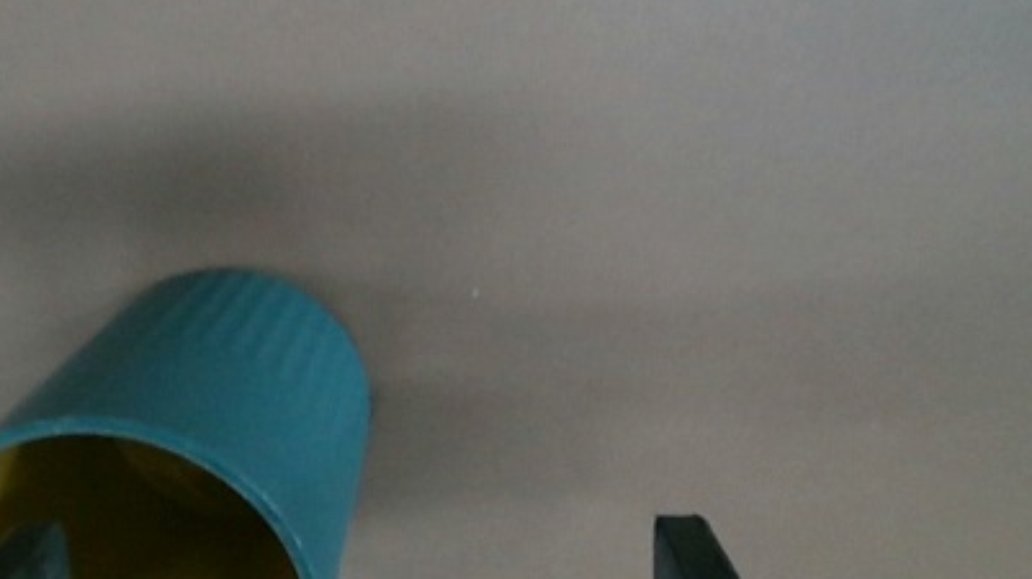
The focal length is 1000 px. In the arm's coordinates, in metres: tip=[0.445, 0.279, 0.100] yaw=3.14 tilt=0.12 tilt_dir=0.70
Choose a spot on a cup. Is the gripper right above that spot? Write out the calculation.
Cup: at (191, 451)
Spot straight below the gripper: (419, 322)
Gap right in the picture ≈ -0.031 m
Gap up in the picture ≈ 0.010 m, after correcting for the viewing angle (in raw pixels, the point is below the landing spot)
Picture right, in the arm's axes = (cos(yaw), sin(yaw)) = (cos(3.14), sin(3.14)) = (-1.000, 0.002)
Picture up, in the arm's axes = (-sin(yaw), cos(yaw)) = (-0.002, -1.000)
Move = gap right · picture right + gap up · picture up = -0.031 · (-1.000, 0.002) + 0.010 · (-0.002, -1.000) = (0.031, -0.010) m
New position = tip + move = (0.445, 0.279) + (0.031, -0.010) = (0.476, 0.269) m
Length of the move = √(0.031² + (-0.010)²) = 0.033 m
Lined up (within 0.02 m)? 0.033 ≥ 0.02, so no
